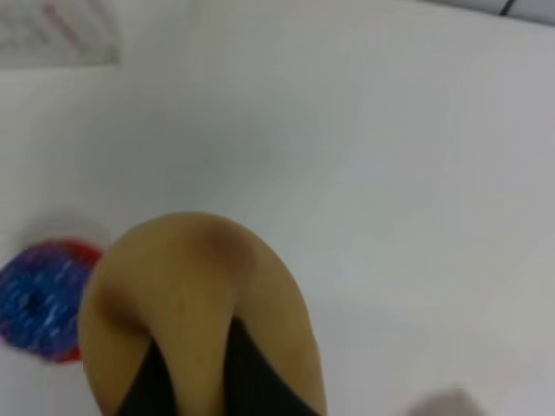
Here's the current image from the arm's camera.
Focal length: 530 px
(1) The ball located at [43, 300] and point [358, 76]: which one is nearer to the camera?
Solution: The ball located at [43, 300], I think.
(2) How far does the camera sit from point [273, 92]? (Unit: centimeters)
Solution: Approximately 32.6 cm.
(3) Which is farther away in this picture, point [21, 301] or point [207, 204]?
Solution: Point [207, 204] is the farther one.
(4) What distance separates point [396, 280] from the ball located at [43, 300]? (Unit: centimeters)
Solution: Just about 18.4 cm.
(5) How far back from the lens is point [486, 210]? (Unit: centimeters)
Solution: Point [486, 210] sits about 29.6 cm away.
(6) What's the distance from my viewpoint to point [396, 280]? (Unit: centimeters)
Solution: 29.5 cm or so.
